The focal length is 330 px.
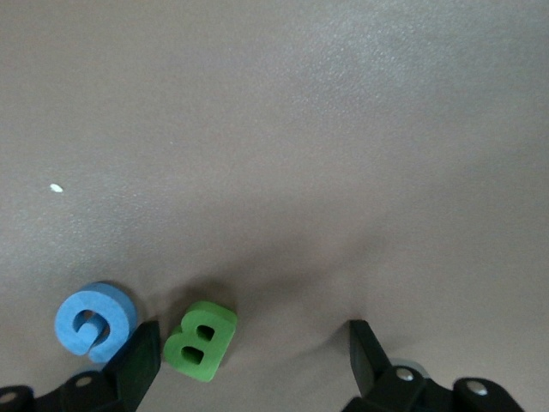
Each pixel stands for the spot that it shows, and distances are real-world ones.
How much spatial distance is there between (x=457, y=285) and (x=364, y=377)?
5.7 cm

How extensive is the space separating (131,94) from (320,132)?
7.7 cm

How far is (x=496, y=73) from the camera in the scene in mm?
128

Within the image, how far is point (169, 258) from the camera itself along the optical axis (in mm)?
142

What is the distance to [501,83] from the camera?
129mm

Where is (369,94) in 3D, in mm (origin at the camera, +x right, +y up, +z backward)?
(37, 44, -130)

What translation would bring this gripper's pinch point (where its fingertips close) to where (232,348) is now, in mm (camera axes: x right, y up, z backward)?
(-9, -3, 16)

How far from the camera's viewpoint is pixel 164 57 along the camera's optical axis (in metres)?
0.13

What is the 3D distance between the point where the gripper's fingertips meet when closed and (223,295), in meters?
0.03

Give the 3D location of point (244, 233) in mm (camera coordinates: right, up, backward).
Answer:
(-14, -11, -140)

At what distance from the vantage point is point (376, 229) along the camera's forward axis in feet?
0.45

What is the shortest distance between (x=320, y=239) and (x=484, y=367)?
0.10 m

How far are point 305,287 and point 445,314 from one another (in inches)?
2.46

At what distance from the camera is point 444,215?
0.14 m

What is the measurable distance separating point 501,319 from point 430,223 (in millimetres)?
55

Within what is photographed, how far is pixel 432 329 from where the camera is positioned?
0.476ft

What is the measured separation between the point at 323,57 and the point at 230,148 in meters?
0.05

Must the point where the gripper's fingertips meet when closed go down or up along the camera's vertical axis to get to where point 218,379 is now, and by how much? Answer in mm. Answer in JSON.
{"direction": "down", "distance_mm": 19}

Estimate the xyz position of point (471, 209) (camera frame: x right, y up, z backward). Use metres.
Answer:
(0.081, -0.001, -0.136)

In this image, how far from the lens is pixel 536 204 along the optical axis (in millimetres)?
136

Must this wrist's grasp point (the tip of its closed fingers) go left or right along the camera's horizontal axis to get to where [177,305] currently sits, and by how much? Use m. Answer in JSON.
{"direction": "left", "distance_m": 0.032}

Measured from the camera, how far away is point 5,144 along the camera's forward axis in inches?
5.33
